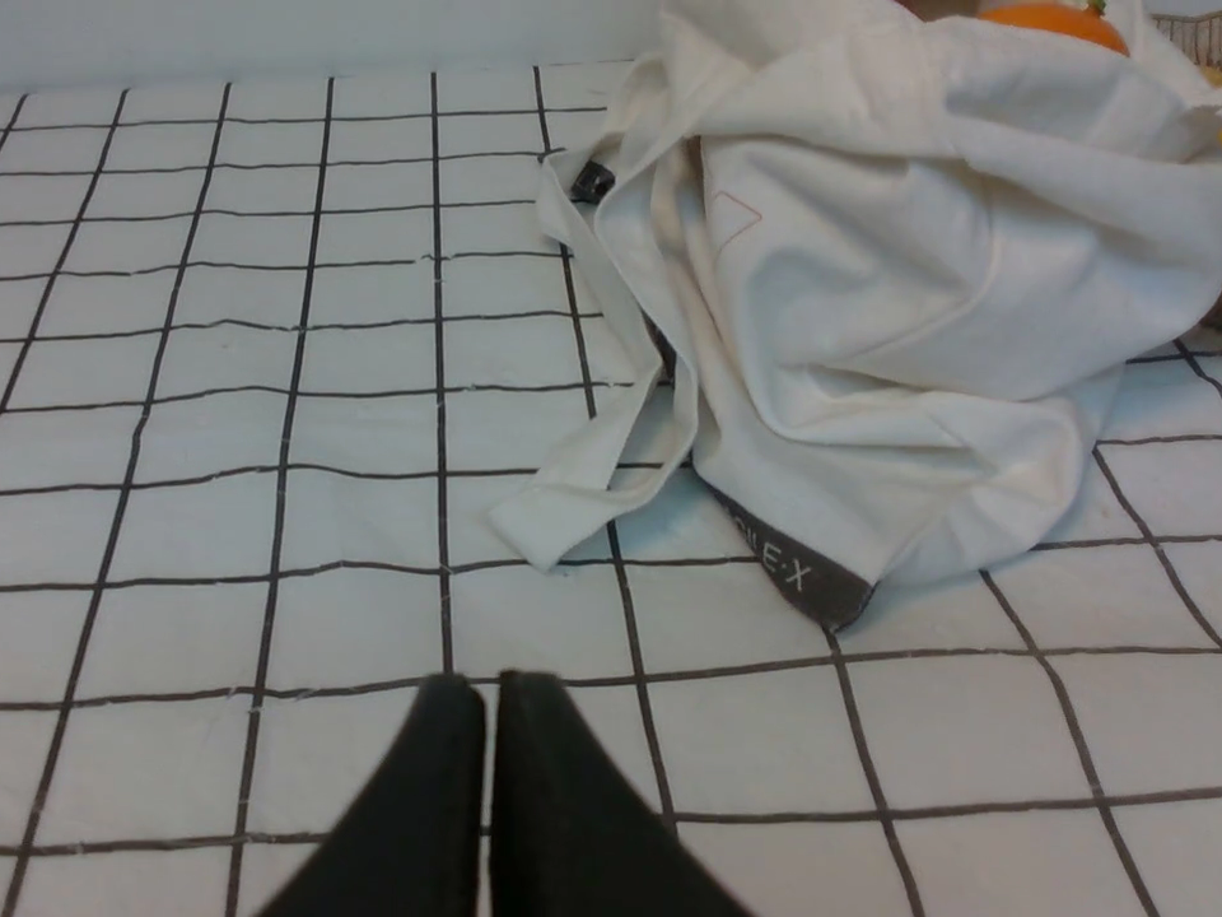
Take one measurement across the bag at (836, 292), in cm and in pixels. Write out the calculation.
Real size ≈ 18.3 cm
Endpoints: (574, 254), (1168, 342)
Apparent size = √((1168 − 574)² + (342 − 254)²) = 600 px
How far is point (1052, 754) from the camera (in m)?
0.268
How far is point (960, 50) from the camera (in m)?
0.279
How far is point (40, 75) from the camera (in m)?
0.536
